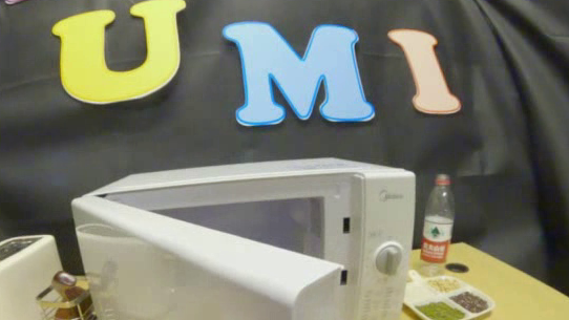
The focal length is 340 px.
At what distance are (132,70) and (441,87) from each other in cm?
88.3

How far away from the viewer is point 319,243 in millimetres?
461

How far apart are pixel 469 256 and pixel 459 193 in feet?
0.770

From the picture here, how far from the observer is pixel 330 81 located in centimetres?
86.6

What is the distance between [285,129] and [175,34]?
0.385m

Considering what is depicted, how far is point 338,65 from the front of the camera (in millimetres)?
878

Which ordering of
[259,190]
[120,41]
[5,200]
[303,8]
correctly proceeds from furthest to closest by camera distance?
[303,8] > [120,41] > [5,200] > [259,190]

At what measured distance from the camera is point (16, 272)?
0.363m

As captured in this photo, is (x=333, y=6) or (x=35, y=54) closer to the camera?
(x=35, y=54)

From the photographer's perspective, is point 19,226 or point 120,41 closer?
point 19,226

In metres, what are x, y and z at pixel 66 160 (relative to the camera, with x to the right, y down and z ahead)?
(-0.495, -0.022, 0.663)

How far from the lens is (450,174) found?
93.9 cm

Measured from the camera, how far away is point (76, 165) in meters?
0.669

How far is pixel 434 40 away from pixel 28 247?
1.285 m

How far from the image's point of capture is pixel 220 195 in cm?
40.6

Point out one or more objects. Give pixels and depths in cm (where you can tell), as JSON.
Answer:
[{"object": "wire holder", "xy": [70, 312]}, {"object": "white toaster", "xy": [2, 306], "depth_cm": 31.4}, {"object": "white microwave", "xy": [364, 228], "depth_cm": 42.7}, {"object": "water bottle", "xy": [438, 226]}]

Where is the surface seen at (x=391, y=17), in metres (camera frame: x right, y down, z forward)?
(0.371, -0.529, 0.958)

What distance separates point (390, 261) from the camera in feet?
1.410
